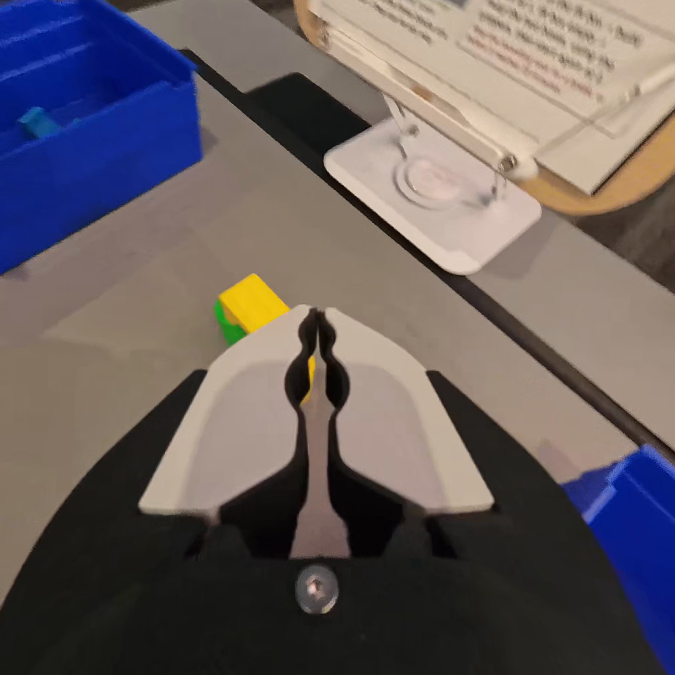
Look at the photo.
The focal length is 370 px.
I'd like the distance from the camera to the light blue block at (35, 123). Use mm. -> 385 millimetres
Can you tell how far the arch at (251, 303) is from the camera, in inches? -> 9.5 inches
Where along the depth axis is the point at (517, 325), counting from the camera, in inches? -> 14.4 inches
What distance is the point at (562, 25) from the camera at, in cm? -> 22.3 centimetres
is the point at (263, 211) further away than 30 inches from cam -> no
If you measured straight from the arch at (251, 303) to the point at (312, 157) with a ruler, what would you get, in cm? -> 28.4 centimetres
